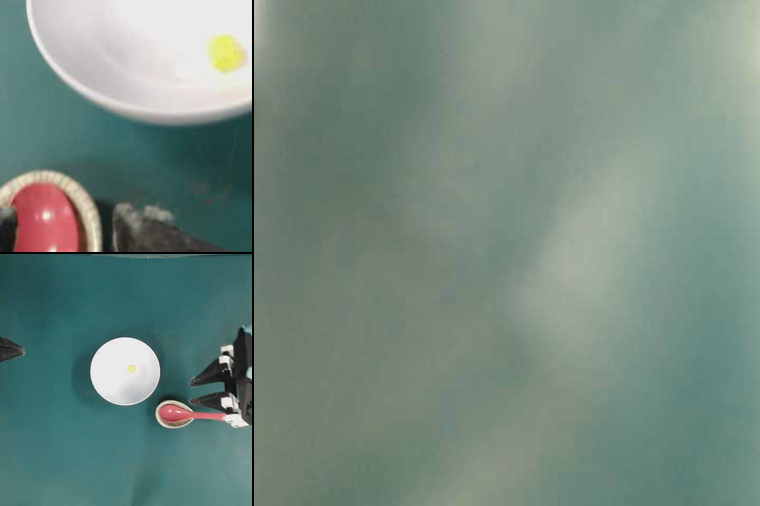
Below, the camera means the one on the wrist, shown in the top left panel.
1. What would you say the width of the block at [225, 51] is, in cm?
1.7 cm
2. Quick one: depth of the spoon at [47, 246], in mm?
263 mm
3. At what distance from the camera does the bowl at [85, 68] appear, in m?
0.272 m
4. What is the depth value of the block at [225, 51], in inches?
11.2 in
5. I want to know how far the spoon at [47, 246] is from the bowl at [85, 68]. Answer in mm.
89 mm
